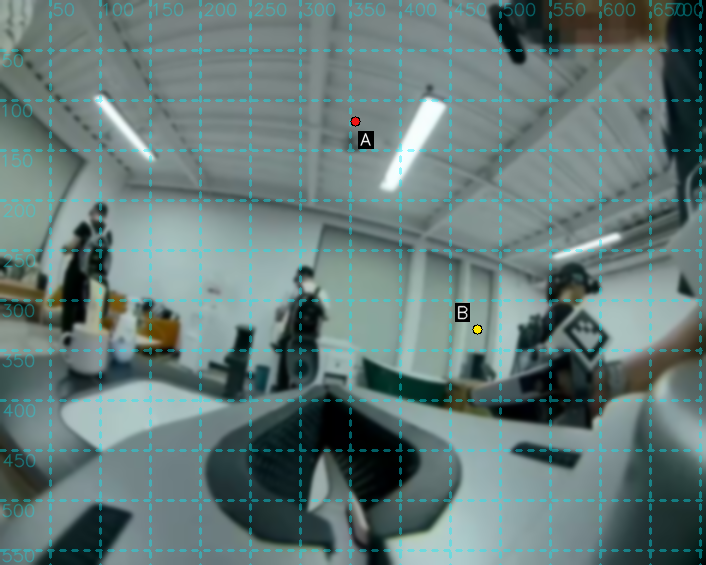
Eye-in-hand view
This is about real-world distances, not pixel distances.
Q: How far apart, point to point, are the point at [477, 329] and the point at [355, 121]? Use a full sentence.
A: In the real scene, the point at [477, 329] and the point at [355, 121] are separated by 3.99 meters, point to point.
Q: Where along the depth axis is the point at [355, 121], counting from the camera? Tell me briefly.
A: The point at [355, 121] is at a depth of 1.86 meters.
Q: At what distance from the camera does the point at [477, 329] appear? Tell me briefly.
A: The camera depth at the point at [477, 329] is 3.82 meters.
